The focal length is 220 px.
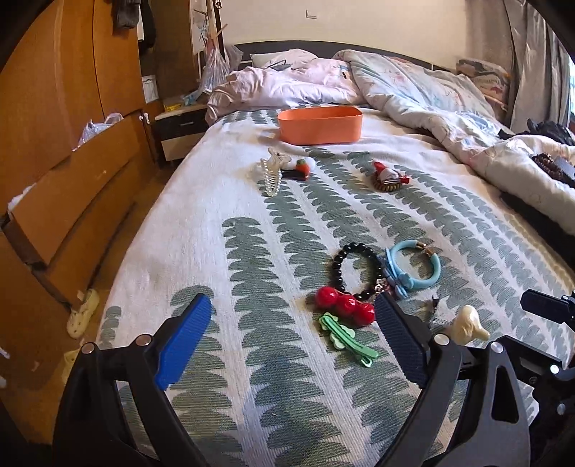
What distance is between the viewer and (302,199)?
313mm

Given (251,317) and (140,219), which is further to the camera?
(140,219)

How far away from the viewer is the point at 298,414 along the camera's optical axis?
11.0cm

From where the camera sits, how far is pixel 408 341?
72 millimetres

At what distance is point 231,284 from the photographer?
199mm

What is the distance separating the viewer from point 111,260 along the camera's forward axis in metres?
0.78

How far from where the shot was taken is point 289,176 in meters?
0.36

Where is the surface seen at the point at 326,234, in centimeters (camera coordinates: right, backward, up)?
(4.5, -26.0, -0.1)

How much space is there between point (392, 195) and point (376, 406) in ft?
0.94

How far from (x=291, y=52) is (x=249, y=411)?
158.9cm

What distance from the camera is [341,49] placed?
3.993 ft

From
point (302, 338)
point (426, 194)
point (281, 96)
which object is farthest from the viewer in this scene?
point (281, 96)

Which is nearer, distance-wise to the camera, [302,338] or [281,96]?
[302,338]

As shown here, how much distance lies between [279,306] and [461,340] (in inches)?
6.34

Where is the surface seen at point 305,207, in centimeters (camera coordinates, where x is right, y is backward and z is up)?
(2.3, -30.0, 3.6)

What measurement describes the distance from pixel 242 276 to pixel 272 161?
0.20 meters

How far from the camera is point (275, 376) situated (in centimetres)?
13.5
